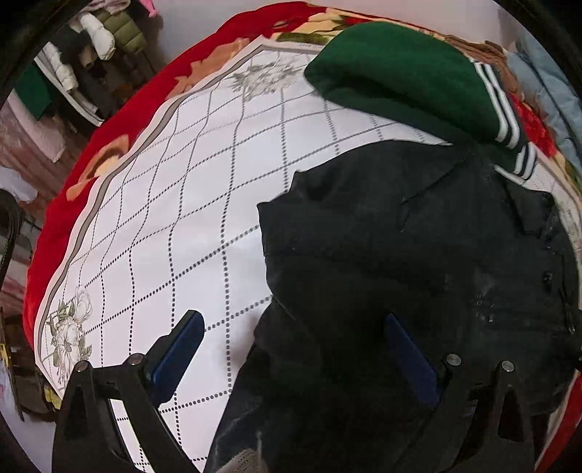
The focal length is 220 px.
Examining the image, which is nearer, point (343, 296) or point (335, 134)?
point (343, 296)

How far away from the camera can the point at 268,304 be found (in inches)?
6.82

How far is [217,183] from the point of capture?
0.222 m

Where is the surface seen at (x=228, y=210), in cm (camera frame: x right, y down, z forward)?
(-6.3, -3.1, 20.9)

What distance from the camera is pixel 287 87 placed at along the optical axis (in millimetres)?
280

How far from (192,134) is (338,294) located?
27.8 cm

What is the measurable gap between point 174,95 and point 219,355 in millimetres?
432

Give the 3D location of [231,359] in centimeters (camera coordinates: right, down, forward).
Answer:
(-5.0, 9.4, 15.7)

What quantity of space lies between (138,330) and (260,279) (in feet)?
0.469

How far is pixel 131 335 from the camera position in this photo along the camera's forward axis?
171 mm

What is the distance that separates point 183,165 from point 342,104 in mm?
223

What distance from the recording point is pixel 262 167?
0.737 feet

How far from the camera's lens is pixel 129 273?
0.636 feet

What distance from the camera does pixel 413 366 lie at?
71 mm

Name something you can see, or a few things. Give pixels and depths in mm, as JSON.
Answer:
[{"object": "folded green sweater", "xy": [404, 91], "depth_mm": 203}]

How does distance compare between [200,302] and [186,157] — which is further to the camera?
[186,157]

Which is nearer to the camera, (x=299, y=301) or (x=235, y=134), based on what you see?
(x=299, y=301)

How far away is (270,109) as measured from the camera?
0.261 m
